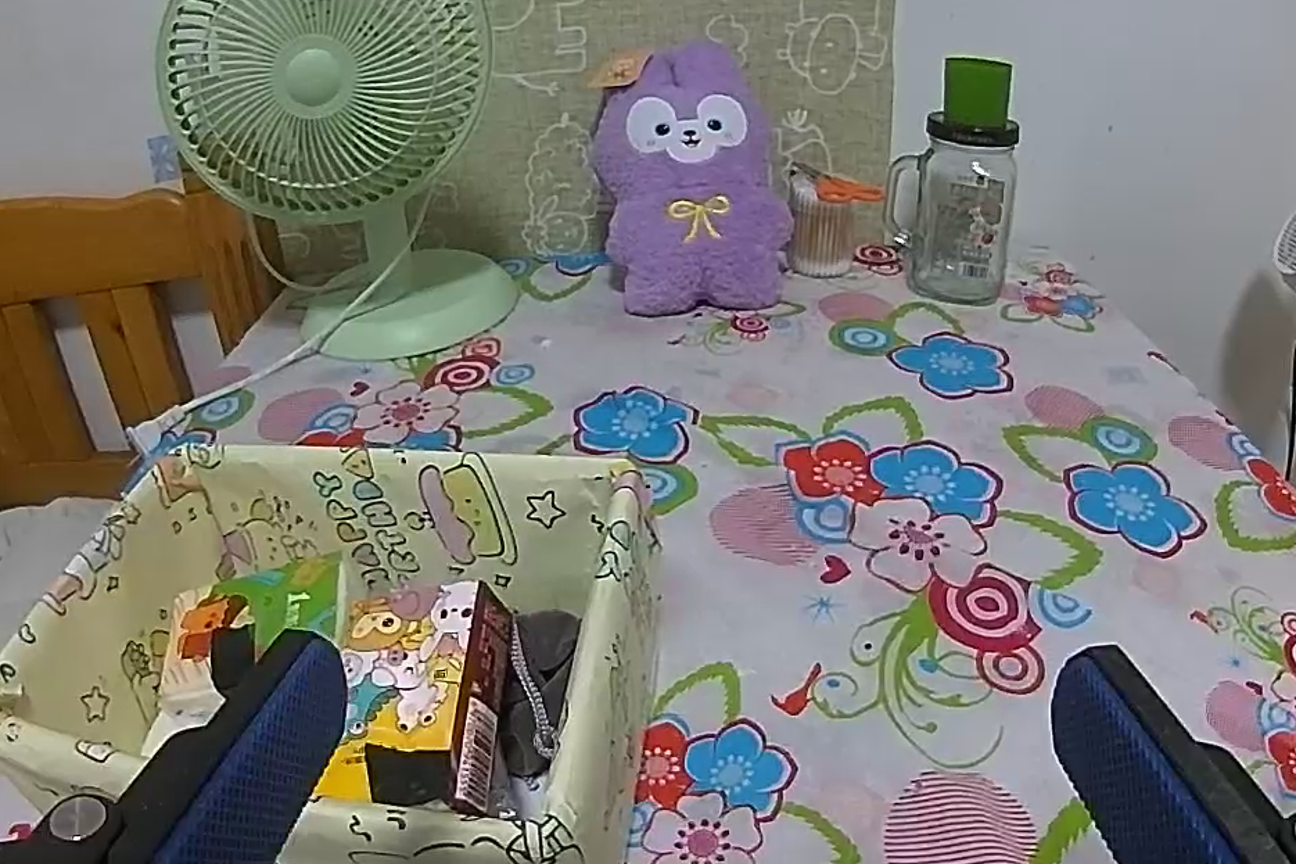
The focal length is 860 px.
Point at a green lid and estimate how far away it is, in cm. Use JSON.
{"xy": [976, 94], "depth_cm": 57.9}
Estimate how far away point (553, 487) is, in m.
0.299
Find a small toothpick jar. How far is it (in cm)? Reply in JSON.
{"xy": [821, 232], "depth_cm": 67.9}
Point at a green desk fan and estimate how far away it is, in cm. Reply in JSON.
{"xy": [333, 93], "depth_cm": 45.1}
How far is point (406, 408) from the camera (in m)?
0.526
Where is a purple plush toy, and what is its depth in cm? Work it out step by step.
Pixel: (686, 183)
Edges: (613, 194), (766, 169)
Size in pixels = sqrt((766 - 613)^2 + (194 - 169)^2) = 155 px
True size: about 11.7 cm
Depth = focal length * true size / size in pixels = 860 * 11.7 / 155 = 64.9 cm
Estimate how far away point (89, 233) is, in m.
0.654
